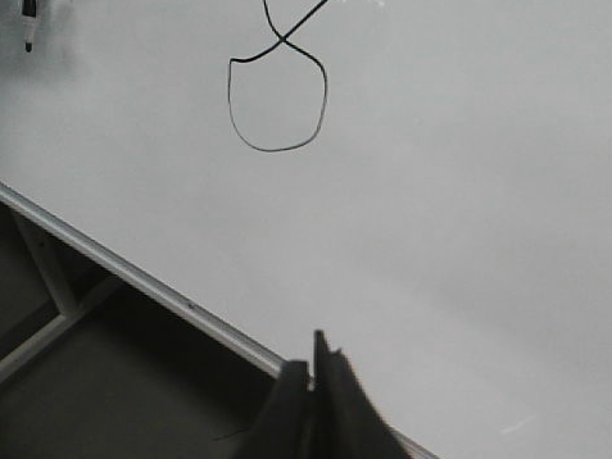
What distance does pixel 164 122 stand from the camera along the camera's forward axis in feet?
1.736

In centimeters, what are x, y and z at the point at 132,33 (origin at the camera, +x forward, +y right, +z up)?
(53.1, -14.4, 16.3)

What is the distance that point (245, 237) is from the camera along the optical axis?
50.1cm

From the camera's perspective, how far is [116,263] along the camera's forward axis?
0.581 metres

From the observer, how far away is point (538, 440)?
1.304 ft

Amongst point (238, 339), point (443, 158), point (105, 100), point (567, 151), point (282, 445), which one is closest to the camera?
point (282, 445)

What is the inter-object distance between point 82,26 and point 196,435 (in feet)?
2.854

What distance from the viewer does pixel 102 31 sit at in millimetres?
549

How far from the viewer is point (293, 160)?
0.465 meters

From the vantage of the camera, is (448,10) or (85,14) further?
(85,14)

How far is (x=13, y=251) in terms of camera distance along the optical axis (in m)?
1.147

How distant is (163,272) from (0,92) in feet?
0.865

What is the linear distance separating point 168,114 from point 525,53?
0.945ft

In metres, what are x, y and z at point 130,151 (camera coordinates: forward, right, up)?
(0.556, -0.154, 0.068)

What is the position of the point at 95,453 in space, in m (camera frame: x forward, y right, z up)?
(1.189, -0.394, -0.419)

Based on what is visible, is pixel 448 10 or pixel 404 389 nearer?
pixel 448 10

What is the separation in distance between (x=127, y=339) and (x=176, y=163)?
3.012 feet

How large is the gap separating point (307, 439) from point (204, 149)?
0.443m

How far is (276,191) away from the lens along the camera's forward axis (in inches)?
18.83

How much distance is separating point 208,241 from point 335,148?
0.145 metres

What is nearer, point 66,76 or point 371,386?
point 371,386

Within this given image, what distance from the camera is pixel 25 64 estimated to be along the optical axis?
2.007 feet

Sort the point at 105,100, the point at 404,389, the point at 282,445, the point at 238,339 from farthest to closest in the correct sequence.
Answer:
1. the point at 105,100
2. the point at 238,339
3. the point at 404,389
4. the point at 282,445
